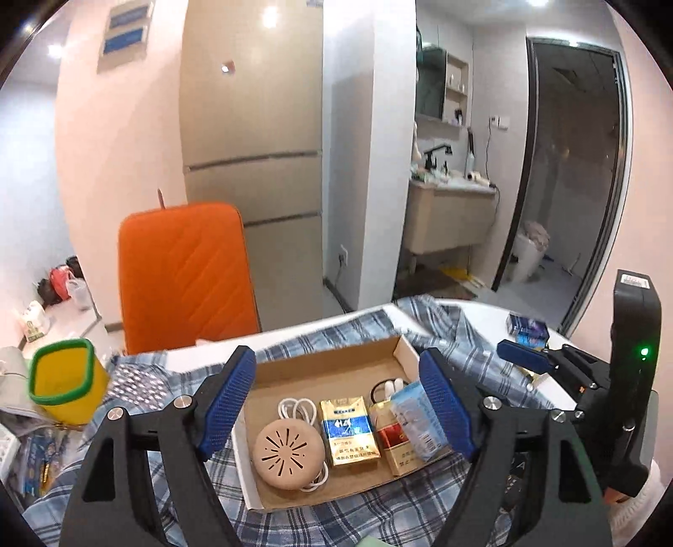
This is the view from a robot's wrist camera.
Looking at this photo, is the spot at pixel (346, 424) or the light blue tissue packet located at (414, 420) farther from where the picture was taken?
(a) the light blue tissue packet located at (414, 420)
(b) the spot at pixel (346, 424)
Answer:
b
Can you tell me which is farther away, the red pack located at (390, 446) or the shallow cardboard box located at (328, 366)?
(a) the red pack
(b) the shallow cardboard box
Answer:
b
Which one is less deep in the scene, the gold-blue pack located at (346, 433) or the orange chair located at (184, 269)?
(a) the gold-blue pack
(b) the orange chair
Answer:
a
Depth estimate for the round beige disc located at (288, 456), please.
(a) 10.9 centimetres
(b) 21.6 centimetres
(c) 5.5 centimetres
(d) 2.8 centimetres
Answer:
b
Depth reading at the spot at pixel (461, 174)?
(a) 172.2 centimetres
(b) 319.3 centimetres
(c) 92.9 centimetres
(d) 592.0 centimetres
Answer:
a
